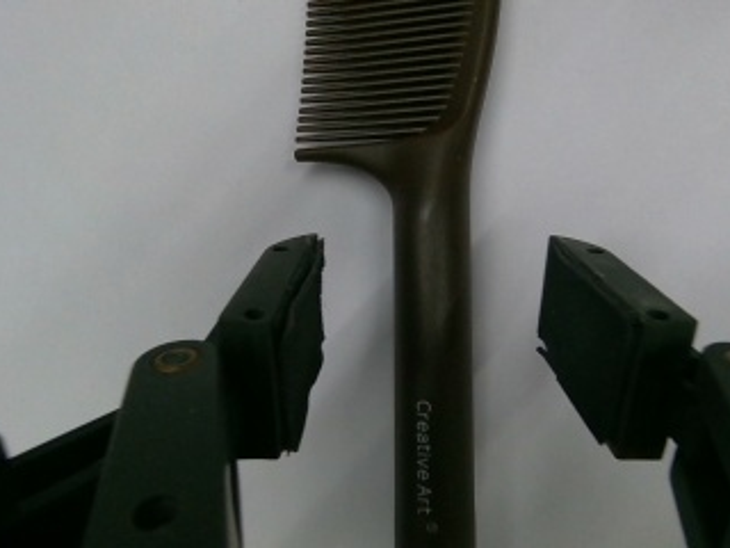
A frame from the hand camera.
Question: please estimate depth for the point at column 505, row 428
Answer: Looking through the camera, the point at column 505, row 428 is about 12.5 centimeters away.

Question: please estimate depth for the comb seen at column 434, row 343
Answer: Looking through the camera, the comb seen at column 434, row 343 is about 9.7 centimeters away.

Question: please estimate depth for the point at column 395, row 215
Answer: Looking through the camera, the point at column 395, row 215 is about 11.2 centimeters away.

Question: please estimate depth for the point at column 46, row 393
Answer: Looking through the camera, the point at column 46, row 393 is about 14.9 centimeters away.

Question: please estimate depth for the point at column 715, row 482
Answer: Looking through the camera, the point at column 715, row 482 is about 6.2 centimeters away.

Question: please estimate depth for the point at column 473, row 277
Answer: Looking through the camera, the point at column 473, row 277 is about 12.8 centimeters away.

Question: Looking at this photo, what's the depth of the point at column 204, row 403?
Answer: Along the camera's viewing axis, the point at column 204, row 403 is 6.3 centimeters out.

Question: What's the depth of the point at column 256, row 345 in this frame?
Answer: The camera is separated from the point at column 256, row 345 by 7.3 centimeters.

